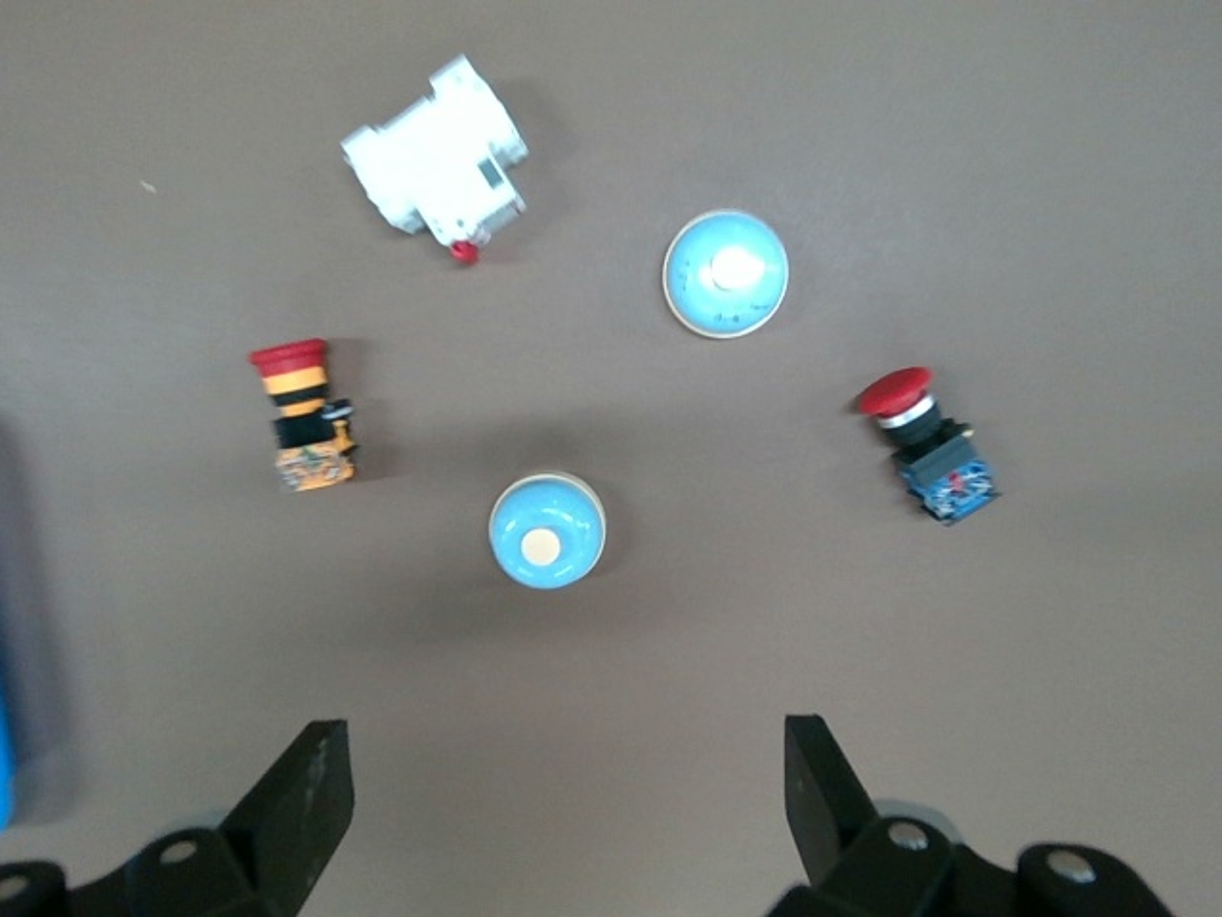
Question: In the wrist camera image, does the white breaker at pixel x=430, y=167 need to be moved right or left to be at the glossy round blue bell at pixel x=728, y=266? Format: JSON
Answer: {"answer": "right"}

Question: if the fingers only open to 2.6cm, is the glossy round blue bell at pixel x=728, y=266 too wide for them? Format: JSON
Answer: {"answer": true}

